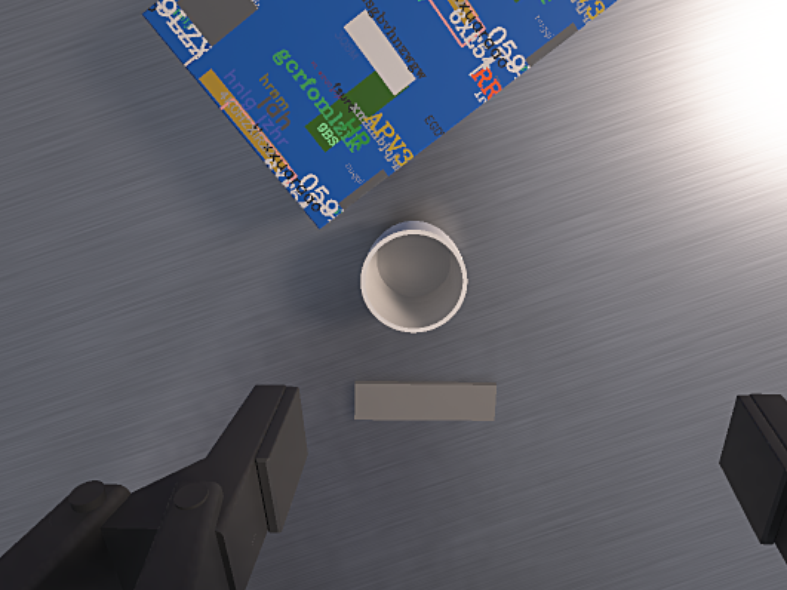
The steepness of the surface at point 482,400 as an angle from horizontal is 0°.
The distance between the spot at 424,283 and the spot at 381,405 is 92 millimeters.
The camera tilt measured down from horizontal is 74°.
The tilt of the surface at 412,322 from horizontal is 87°.
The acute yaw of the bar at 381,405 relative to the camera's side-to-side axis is 1°.
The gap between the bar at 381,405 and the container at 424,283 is 59 millimeters.
